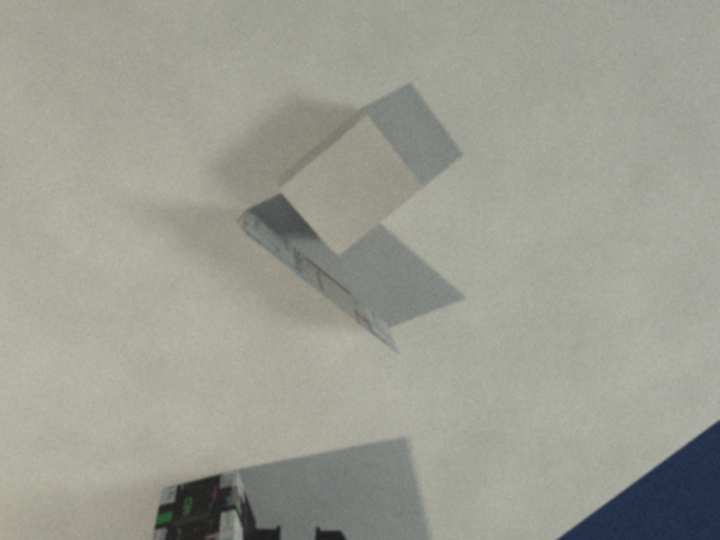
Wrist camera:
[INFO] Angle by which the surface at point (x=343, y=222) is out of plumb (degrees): 90
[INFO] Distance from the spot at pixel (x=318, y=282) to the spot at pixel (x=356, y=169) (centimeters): 8
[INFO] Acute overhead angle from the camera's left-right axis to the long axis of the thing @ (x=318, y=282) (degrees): 43
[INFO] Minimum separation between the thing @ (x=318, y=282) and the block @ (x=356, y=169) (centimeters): 2
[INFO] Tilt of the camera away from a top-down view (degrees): 22
